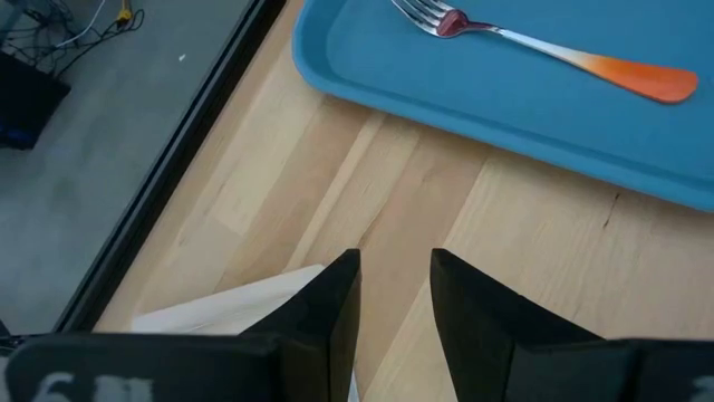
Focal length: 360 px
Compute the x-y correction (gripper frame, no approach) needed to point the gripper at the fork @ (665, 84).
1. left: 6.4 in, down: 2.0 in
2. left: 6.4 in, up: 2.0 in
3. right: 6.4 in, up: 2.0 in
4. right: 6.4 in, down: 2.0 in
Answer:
3. right: 6.4 in, up: 2.0 in
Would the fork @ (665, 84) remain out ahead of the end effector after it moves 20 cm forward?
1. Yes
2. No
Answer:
2. No
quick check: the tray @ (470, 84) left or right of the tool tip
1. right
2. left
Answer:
1. right
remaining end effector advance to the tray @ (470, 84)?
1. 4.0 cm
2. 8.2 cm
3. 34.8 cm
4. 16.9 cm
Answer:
4. 16.9 cm
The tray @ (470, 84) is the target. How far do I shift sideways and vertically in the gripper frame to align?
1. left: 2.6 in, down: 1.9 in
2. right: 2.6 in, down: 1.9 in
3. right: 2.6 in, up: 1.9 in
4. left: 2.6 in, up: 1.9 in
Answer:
3. right: 2.6 in, up: 1.9 in
